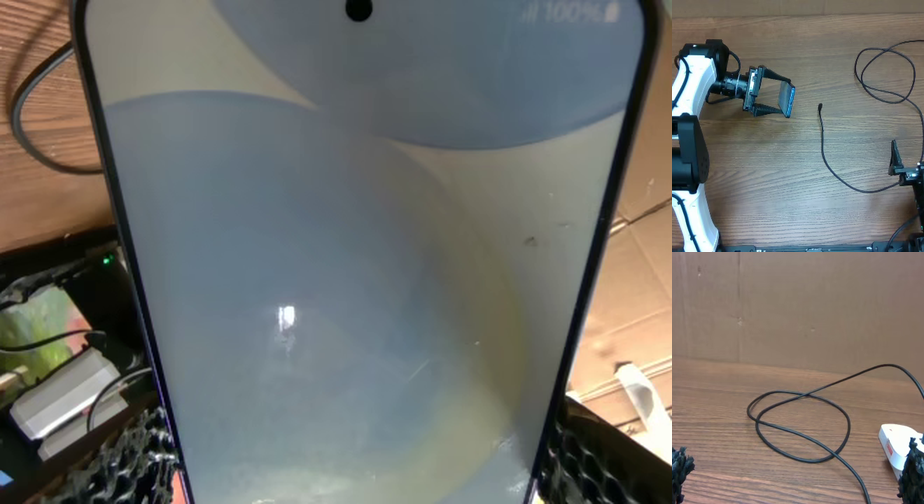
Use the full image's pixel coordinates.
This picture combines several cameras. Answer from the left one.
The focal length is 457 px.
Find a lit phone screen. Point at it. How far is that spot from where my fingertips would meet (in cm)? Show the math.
Where the fingertips would meet: pixel (360, 413), depth: about 9.5 cm
Lit phone screen: pixel (364, 252), depth: about 7.1 cm
Forward = object depth - fingertip depth = 7.1 - 9.5 = -2.4 cm
Right of the fingertips: about 0.1 cm
Down from the fingertips: about -3.4 cm
Distance = sqrt(forward^2 + right^2 + down^2) = sqrt((-2.4)^2 + 0.1^2 + (-3.4)^2) = 4.2 cm
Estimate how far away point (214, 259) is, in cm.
7.2
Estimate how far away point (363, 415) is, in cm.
8.5
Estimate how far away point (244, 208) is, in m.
0.07
